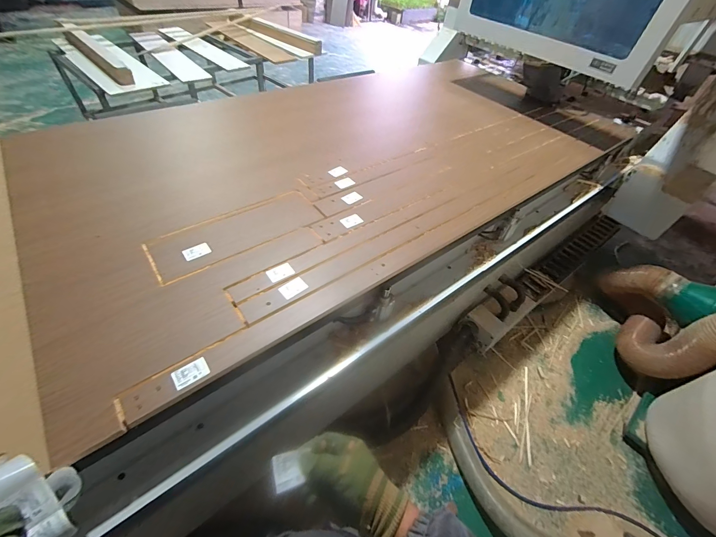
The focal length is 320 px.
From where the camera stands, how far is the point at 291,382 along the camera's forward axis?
33.53 inches

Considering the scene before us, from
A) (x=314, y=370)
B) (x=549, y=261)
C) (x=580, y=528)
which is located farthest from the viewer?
(x=549, y=261)

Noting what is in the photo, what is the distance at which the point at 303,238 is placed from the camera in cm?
89.2

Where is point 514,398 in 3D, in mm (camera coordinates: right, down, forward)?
(811, 675, 1645)

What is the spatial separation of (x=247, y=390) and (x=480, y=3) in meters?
1.973

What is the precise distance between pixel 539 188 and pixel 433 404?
3.481 ft

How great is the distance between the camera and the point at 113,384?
60.7 cm

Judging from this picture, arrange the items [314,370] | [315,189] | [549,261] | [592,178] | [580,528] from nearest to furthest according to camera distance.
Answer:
[314,370], [315,189], [580,528], [592,178], [549,261]

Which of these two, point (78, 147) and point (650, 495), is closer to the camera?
point (78, 147)

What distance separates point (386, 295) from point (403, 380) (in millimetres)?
785

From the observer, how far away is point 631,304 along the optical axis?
6.817ft

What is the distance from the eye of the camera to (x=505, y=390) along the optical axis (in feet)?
5.502

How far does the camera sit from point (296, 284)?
2.564 ft

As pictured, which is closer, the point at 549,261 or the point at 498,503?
the point at 498,503

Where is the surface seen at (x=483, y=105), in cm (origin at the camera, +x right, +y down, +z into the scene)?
(68.5, -89.1, 172.8)

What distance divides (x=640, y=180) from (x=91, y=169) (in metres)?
2.422

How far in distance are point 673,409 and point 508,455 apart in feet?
2.352

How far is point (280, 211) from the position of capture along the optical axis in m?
0.964

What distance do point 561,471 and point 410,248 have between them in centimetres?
136.1

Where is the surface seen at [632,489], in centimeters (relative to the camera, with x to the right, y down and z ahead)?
(123.4, 99.3, 142.3)

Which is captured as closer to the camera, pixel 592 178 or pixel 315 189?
pixel 315 189

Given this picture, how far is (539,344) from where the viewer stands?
185.7 cm

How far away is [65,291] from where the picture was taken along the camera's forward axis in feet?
2.359
